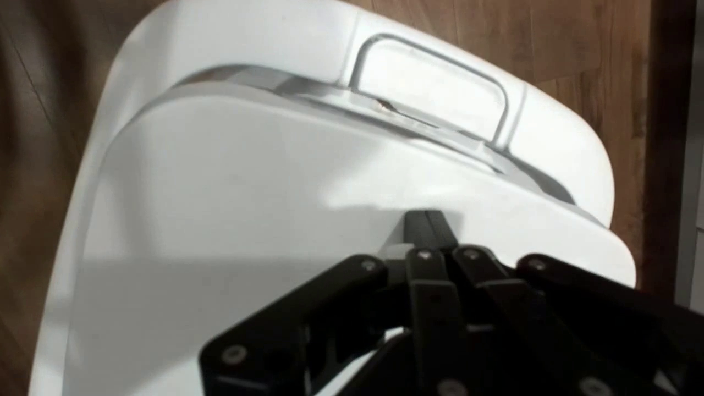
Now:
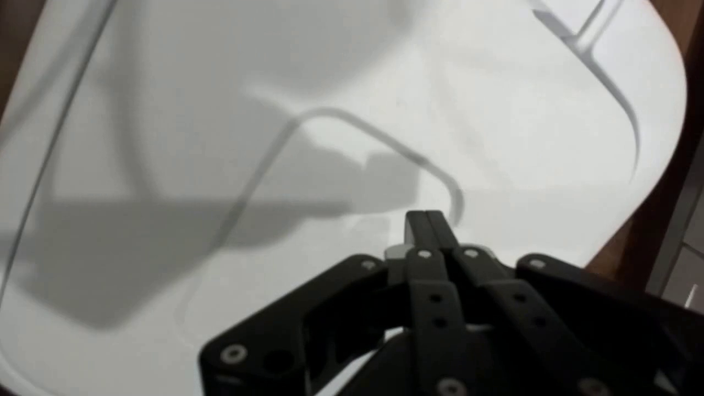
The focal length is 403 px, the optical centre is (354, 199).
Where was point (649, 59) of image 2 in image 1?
[561, 142]
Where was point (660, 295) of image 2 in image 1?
[690, 283]
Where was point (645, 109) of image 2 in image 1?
[572, 180]
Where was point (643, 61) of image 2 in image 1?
[557, 145]
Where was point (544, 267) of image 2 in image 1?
on the gripper
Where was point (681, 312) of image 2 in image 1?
on the gripper
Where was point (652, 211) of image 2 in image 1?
[660, 202]
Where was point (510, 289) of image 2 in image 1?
on the gripper
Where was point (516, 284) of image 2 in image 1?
on the gripper
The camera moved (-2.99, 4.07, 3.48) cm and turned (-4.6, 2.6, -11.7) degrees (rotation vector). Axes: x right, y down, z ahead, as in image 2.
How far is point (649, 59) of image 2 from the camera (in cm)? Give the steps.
In image 1: (561, 142)
Lens distortion: small
With the camera's turn undone = (561, 142) rotated by (4.6, -2.6, 11.7) degrees = (551, 152)
Disparity in x = 551 - 649 = -98 px
Pixels from centre = 551 - 354 = 197 px
Depth = (focal length * move right - pixels from centre * move ahead) / disparity = (403 * (-2.99) - 197 * 3.48) / (-98) = (-1204.97 - 685.56) / (-98) = -1890.53 / (-98) = 19.3 cm
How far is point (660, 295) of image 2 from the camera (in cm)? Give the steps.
In image 1: (690, 283)
Lens distortion: small
With the camera's turn undone = (690, 283) rotated by (4.6, -2.6, 11.7) degrees = (635, 308)
Disparity in x = 635 - 660 = -25 px
Pixels from centre = 635 - 354 = 281 px
Depth = (focal length * move right - pixels from centre * move ahead) / disparity = (403 * (-2.99) - 281 * 3.48) / (-25) = (-1204.97 - 977.88) / (-25) = -2182.85 / (-25) = 87.3 cm
